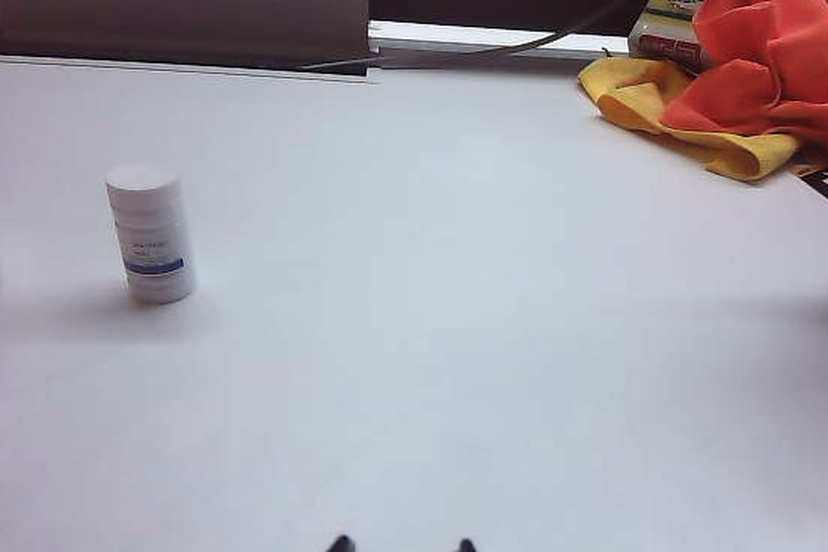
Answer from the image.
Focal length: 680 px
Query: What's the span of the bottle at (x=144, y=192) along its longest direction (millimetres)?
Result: 69 millimetres.
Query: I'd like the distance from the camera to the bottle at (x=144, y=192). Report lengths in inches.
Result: 12.4 inches.
